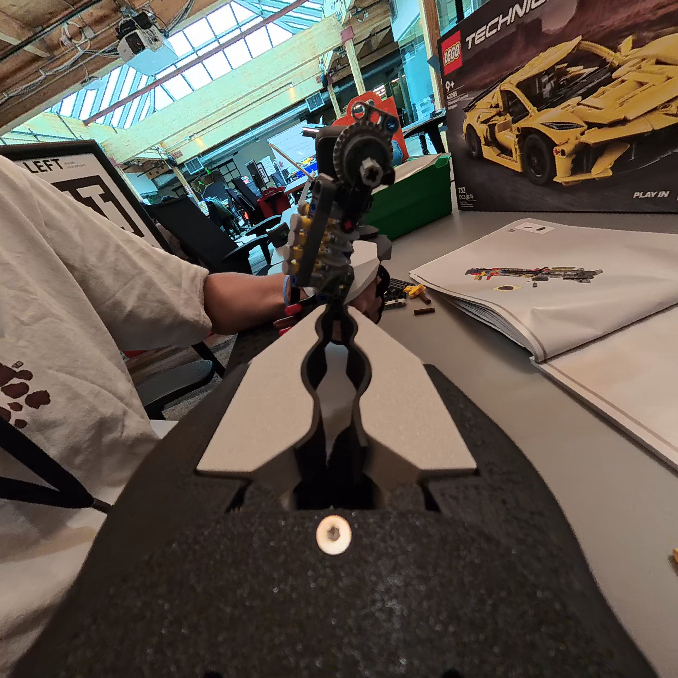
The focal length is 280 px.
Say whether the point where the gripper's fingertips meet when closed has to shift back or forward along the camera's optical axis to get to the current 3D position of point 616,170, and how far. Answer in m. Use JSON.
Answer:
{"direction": "forward", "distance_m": 0.177}

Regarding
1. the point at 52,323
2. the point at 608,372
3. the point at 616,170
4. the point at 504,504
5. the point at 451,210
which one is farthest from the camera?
the point at 451,210

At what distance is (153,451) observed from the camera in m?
0.069

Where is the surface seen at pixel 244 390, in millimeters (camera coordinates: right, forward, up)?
(-28, 85, -15)

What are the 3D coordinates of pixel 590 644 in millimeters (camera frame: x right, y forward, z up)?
(34, 38, -41)

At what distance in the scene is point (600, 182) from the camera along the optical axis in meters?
0.349

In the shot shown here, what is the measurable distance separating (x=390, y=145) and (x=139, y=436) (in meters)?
0.353

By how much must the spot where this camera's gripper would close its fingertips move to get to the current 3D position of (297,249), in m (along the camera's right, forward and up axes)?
(-0.021, -0.004, 0.032)

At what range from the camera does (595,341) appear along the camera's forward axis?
220mm

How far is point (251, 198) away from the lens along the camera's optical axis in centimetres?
319.5

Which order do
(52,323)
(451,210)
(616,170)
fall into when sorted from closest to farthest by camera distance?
1. (52,323)
2. (616,170)
3. (451,210)

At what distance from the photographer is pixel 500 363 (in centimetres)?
24.4

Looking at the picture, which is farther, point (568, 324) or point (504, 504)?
point (568, 324)

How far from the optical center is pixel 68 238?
12.44 inches

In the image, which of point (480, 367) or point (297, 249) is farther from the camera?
point (480, 367)

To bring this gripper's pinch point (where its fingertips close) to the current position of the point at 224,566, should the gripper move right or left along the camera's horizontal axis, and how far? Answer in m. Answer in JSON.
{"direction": "left", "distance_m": 0.018}

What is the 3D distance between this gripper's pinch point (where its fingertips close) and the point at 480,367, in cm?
16.4

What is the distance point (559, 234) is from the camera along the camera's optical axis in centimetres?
36.3

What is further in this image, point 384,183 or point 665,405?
point 665,405

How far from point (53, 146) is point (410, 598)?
0.946 metres

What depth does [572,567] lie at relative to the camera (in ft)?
0.160

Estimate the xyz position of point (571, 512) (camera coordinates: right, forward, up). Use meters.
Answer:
(0.124, 0.151, -0.092)

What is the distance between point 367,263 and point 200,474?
175 mm

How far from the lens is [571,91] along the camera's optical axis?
0.329 m

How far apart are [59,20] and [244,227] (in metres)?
2.742

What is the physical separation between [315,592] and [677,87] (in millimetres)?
470

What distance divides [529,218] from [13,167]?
64.0cm
